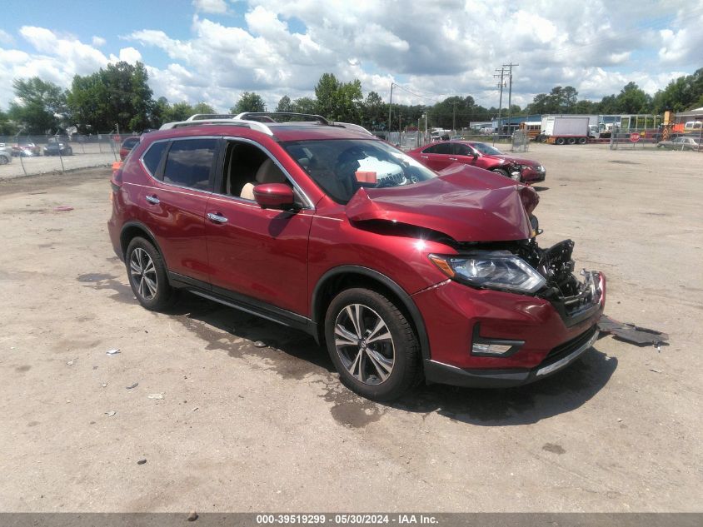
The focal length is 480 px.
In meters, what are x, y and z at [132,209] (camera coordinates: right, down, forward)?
(-2.25, -0.56, 4.95)

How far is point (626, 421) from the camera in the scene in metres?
3.10

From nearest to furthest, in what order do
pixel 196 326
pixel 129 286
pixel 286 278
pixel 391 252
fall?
pixel 391 252 < pixel 286 278 < pixel 196 326 < pixel 129 286

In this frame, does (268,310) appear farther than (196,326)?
No

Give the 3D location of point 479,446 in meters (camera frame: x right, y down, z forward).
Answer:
(0.77, 1.10, 2.88)

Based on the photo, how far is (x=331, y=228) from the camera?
330cm

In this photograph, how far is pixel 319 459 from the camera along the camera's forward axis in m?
2.79

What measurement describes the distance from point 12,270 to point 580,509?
7466 millimetres

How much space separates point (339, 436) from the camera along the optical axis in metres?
3.00

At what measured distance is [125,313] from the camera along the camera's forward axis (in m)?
5.15

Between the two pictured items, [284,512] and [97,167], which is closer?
[284,512]

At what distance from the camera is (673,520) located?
2304 mm

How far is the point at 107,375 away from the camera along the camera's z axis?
3.80 meters

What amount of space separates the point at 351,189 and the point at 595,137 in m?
69.2

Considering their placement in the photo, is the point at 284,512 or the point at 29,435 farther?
the point at 29,435

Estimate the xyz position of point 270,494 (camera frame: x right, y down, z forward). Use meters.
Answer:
(-0.43, 1.21, 2.52)

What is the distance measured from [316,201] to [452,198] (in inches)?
37.9

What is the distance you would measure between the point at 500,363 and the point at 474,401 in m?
0.63

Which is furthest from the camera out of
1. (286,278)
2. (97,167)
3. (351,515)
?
(97,167)

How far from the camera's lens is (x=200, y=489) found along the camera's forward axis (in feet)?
8.45

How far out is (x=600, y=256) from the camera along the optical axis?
698 cm

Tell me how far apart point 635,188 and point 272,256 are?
15.4 m

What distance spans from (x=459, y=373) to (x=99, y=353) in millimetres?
3122
